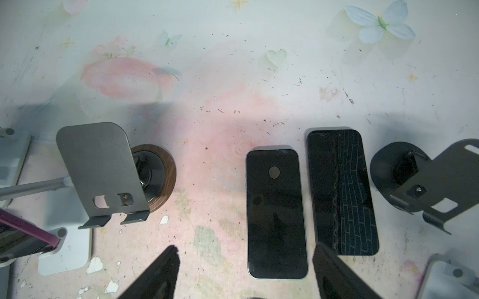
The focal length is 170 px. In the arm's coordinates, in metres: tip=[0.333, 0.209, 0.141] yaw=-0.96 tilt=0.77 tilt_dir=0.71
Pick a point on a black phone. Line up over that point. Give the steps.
Black phone: pixel (277, 233)
Going straight down, the gripper lands at: (250, 230)
Offset right in the image ≈ 0.032 m
Offset up in the image ≈ -0.003 m
Image right, in the arm's axes = (cos(yaw), sin(yaw)) = (cos(-0.96), sin(-0.96)) = (0.574, -0.819)
Image up, in the arm's axes = (-sin(yaw), cos(yaw)) = (0.819, 0.574)
Move = offset right × image right + offset up × image up = 0.032 × (0.574, -0.819) + (-0.003) × (0.819, 0.574) = (0.016, -0.028) m
Target = tip + move = (0.333, 0.209) + (0.016, -0.028) = (0.349, 0.181) m
Length of the move = √(0.016² + (-0.028)²) = 0.032 m
Lined up to begin with (within 0.02 m)? 0.032 ≥ 0.02, so no
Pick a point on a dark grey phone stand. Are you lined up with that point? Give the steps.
Dark grey phone stand: pixel (415, 181)
Going straight down, the gripper lands at: (250, 230)
Offset right in the image ≈ 0.171 m
Offset up in the image ≈ 0.049 m
Image right, in the arm's axes = (cos(yaw), sin(yaw)) = (cos(-0.96), sin(-0.96)) = (0.574, -0.819)
Image up, in the arm's axes = (-sin(yaw), cos(yaw)) = (0.819, 0.574)
Move = offset right × image right + offset up × image up = 0.171 × (0.574, -0.819) + 0.049 × (0.819, 0.574) = (0.138, -0.112) m
Target = tip + move = (0.333, 0.209) + (0.138, -0.112) = (0.471, 0.097) m
Length of the move = √(0.138² + (-0.112)²) = 0.178 m
Lined up (within 0.02 m)? 0.178 ≥ 0.02, so no
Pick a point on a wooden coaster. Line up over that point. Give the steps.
Wooden coaster: pixel (155, 203)
Going straight down, the gripper lands at: (250, 230)
Offset right in the image ≈ -0.126 m
Offset up in the image ≈ 0.031 m
Image right, in the arm's axes = (cos(yaw), sin(yaw)) = (cos(-0.96), sin(-0.96)) = (0.574, -0.819)
Image up, in the arm's axes = (-sin(yaw), cos(yaw)) = (0.819, 0.574)
Move = offset right × image right + offset up × image up = -0.126 × (0.574, -0.819) + 0.031 × (0.819, 0.574) = (-0.047, 0.121) m
Target = tip + move = (0.333, 0.209) + (-0.047, 0.121) = (0.286, 0.330) m
Length of the move = √((-0.047)² + 0.121²) = 0.130 m
Lined up to begin with (within 0.02 m)? 0.130 ≥ 0.02, so no
